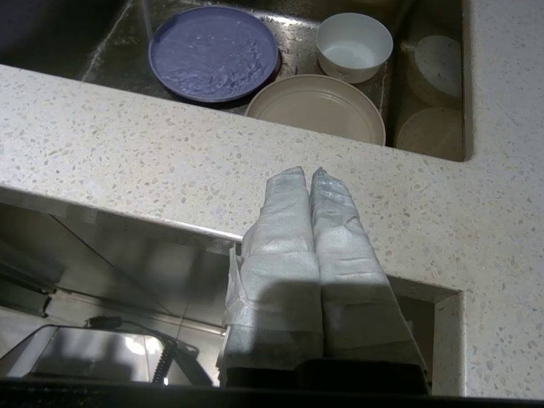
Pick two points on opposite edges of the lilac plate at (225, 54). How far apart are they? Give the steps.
Physical span ≈ 20.0 cm
Opposite edges: (148, 54), (277, 54)
Span in pixels = 277 − 148 = 129 px
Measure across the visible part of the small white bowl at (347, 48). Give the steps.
Physical span ≈ 11.6 cm
Opposite edges: (318, 48), (392, 48)
Span in pixels = 392 − 318 = 74 px
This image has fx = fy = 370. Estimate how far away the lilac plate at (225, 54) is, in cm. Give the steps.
Depth = focal length × physical span / span in pixels = 370 × 20.0 / 129 = 57.4 cm
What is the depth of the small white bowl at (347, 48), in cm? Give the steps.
Depth = focal length × physical span / span in pixels = 370 × 11.6 / 74 = 58.0 cm
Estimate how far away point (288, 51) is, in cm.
60.4
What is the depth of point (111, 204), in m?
0.237
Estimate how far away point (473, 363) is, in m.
0.204
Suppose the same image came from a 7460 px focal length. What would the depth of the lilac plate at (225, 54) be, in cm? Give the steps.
Depth = focal length × physical span / span in pixels = 7460 × 20.0 / 129 = 1156.6 cm
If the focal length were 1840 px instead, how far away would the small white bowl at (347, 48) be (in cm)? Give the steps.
Depth = focal length × physical span / span in pixels = 1840 × 11.6 / 74 = 288.4 cm
